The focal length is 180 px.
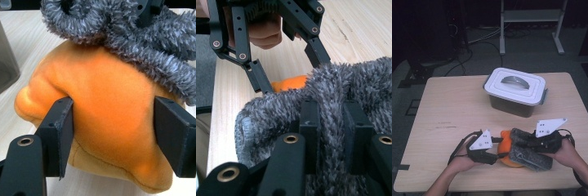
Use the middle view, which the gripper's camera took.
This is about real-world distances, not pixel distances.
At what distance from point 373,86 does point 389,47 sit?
33.0 cm

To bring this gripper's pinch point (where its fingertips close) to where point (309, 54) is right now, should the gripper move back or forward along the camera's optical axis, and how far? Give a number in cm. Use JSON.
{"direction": "forward", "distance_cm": 5.4}

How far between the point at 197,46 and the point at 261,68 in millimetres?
1542

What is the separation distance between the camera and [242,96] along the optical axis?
27.9 centimetres

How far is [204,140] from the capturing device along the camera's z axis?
0.318m

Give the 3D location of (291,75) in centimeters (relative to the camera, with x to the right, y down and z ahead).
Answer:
(-0.4, -3.9, 30.7)

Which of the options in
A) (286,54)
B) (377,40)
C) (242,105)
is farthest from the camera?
(377,40)

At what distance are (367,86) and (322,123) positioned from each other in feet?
0.102

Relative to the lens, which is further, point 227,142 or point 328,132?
point 227,142

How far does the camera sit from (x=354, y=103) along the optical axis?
85 mm

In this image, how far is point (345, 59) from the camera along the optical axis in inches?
13.12

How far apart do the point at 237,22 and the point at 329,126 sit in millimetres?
121

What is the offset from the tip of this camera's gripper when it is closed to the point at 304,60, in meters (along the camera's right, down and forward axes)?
(0.000, -0.076, 0.220)

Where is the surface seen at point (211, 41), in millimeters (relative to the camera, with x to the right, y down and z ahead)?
(-65, -44, 146)

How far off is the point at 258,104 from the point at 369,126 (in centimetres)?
5.4

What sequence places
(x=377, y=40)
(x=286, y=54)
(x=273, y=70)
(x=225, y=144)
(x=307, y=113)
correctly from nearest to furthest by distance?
1. (x=307, y=113)
2. (x=225, y=144)
3. (x=273, y=70)
4. (x=286, y=54)
5. (x=377, y=40)

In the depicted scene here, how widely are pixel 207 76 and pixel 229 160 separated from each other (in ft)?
3.820

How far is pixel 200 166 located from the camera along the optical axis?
300mm

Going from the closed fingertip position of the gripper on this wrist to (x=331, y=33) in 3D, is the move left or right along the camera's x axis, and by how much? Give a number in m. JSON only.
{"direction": "right", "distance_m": 0.066}

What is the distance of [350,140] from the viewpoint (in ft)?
0.238

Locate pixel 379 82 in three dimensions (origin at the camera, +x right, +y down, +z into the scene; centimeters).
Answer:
(4.3, -0.8, 8.6)

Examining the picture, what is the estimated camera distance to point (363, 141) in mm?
69

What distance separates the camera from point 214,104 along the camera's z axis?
0.270 m

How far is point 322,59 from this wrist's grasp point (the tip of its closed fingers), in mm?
57

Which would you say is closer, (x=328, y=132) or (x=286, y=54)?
(x=328, y=132)

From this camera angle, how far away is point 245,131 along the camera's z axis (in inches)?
3.39

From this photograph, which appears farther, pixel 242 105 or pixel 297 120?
pixel 242 105
